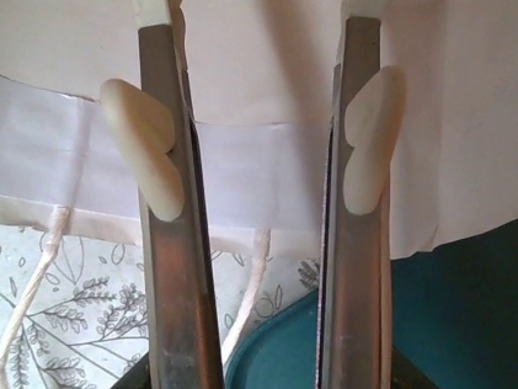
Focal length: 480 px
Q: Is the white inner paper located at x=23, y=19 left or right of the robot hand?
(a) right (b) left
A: (b)
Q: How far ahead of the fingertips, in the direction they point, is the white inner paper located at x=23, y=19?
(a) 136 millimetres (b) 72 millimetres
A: (a)
